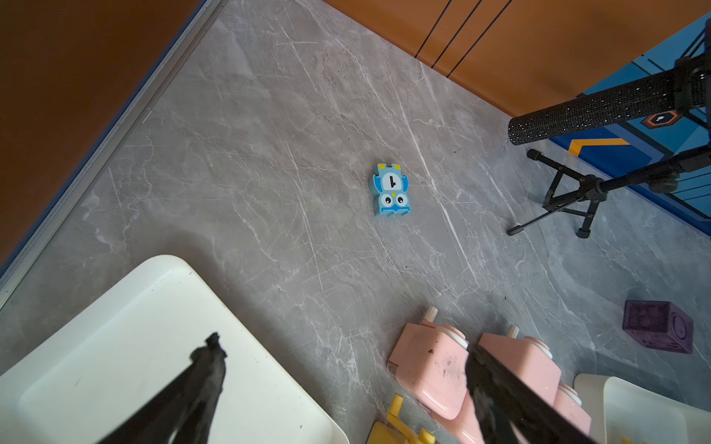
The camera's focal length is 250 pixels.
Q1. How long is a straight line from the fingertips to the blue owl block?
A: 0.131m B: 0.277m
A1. B

